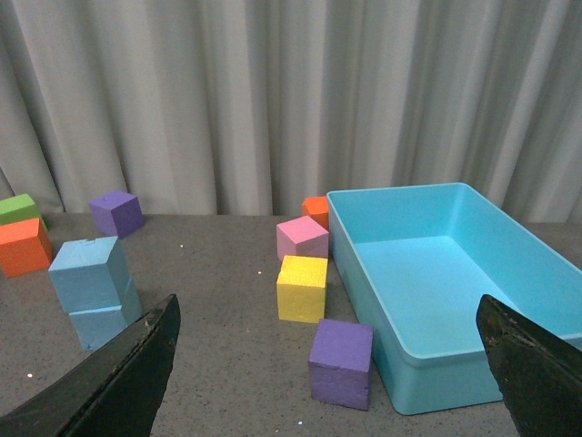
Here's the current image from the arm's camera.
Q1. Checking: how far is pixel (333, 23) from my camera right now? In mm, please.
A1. 569 mm.

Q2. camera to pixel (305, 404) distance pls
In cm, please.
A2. 36.7 cm.

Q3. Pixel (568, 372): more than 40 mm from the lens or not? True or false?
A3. True.

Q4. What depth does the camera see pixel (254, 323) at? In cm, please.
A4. 46.4 cm.

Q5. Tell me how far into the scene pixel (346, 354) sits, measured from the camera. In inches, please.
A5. 13.6 in.

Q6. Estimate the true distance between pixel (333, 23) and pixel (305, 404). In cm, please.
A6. 54.2 cm.

